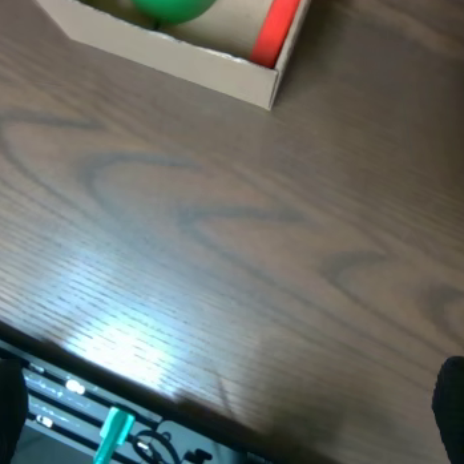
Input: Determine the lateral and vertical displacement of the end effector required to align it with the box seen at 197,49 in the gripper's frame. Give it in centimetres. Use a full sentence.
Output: The alignment correction needed for the box seen at 197,49 in the gripper frame is 2.2 cm to the left and 6.3 cm up.
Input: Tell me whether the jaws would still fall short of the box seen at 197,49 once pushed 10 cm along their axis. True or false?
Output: true
